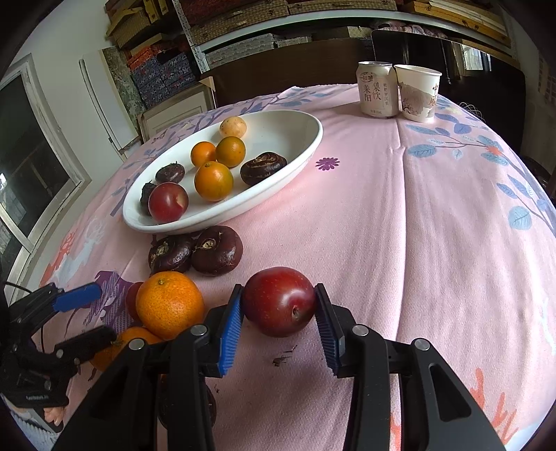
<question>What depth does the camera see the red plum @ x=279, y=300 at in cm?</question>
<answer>9.8 centimetres</answer>
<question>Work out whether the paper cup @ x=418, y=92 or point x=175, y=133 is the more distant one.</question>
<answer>point x=175, y=133</answer>
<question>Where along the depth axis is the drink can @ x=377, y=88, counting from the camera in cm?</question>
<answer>23.1 centimetres</answer>
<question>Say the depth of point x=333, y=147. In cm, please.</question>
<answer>23.2 centimetres</answer>
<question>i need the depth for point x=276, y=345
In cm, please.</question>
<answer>11.3 centimetres</answer>
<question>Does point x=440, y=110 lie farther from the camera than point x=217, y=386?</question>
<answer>yes</answer>
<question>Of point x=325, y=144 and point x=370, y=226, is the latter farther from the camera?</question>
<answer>no</answer>
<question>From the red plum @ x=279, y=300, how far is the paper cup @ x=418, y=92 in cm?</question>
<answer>31.5 centimetres</answer>
